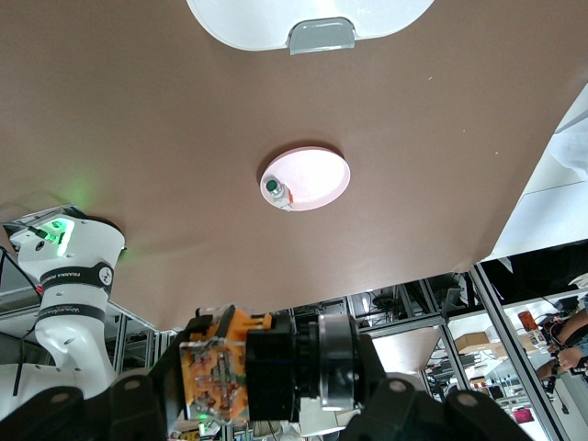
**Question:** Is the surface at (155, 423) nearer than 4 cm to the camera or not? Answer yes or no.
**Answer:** no

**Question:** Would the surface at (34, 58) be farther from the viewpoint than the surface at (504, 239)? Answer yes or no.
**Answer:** no

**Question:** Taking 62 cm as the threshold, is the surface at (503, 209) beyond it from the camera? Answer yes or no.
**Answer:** yes

